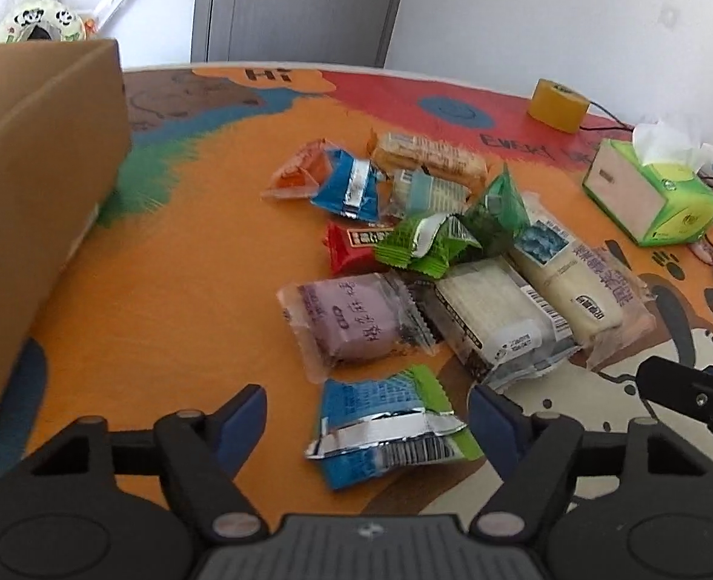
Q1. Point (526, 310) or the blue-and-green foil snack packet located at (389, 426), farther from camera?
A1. Of the two, point (526, 310) and the blue-and-green foil snack packet located at (389, 426), the farther is point (526, 310).

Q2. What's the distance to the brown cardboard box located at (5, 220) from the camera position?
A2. The brown cardboard box located at (5, 220) lies at roughly 12.9 cm from the camera.

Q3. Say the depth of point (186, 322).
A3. The z-distance from the camera to point (186, 322) is 19.9 cm.

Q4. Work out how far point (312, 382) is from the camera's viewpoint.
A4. In this image, the depth of point (312, 382) is roughly 19.0 cm.

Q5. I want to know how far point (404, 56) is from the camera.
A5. In camera coordinates, point (404, 56) has a depth of 167.7 cm.

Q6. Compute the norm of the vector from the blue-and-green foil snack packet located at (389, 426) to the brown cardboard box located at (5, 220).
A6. The real-world distance between the blue-and-green foil snack packet located at (389, 426) and the brown cardboard box located at (5, 220) is approximately 16.3 cm.

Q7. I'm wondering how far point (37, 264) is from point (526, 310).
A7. The straight-line distance between point (526, 310) and point (37, 264) is 22.3 cm.

